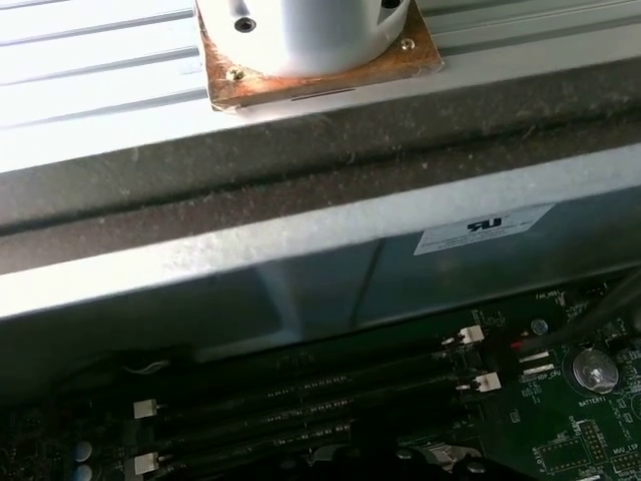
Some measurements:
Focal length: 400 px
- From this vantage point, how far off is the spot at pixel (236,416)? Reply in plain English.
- The depth is 0.175 meters.
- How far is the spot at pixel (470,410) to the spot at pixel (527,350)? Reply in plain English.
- Looks like 0.037 meters.
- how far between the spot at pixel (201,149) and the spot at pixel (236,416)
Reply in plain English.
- Looks like 0.155 meters.
